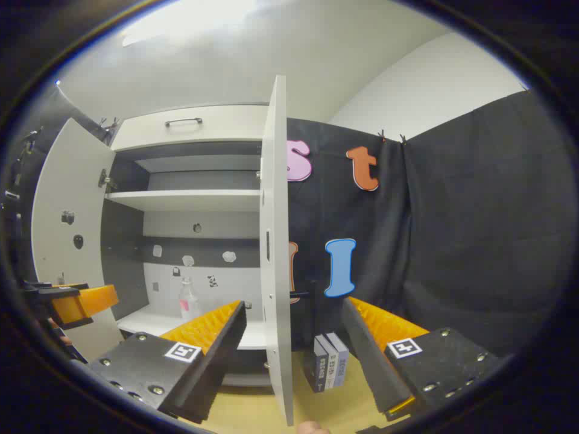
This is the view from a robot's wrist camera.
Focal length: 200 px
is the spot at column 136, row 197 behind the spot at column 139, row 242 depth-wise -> Nope
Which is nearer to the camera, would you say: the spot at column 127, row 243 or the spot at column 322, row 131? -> spot at column 127, row 243
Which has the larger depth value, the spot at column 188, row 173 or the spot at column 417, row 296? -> spot at column 417, row 296
